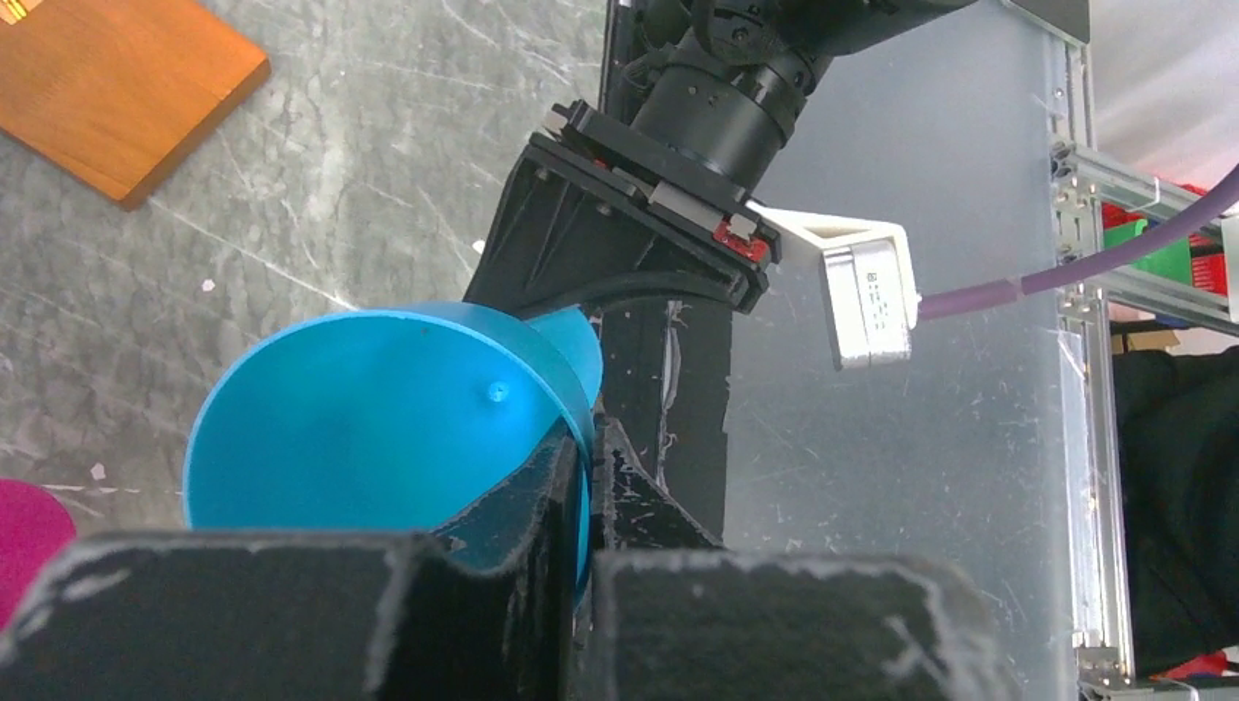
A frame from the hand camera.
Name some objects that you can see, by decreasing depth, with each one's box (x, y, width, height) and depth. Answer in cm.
green plastic basket: [1105, 219, 87, 66], 73.7 cm
brown wooden board: [0, 0, 270, 209], 33.9 cm

